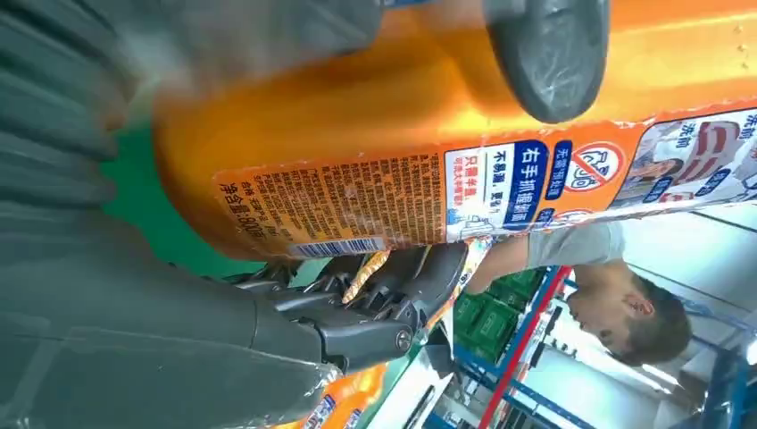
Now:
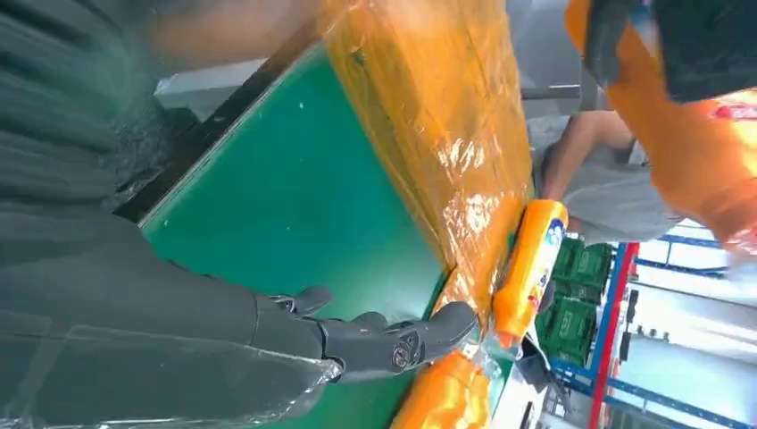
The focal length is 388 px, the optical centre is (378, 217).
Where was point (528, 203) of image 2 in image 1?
hidden
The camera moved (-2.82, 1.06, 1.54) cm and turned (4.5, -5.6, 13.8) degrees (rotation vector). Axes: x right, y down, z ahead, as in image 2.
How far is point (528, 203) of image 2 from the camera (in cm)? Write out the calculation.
Same point in image 1: hidden, so can't triangulate
Depth ≈ 72.5 cm
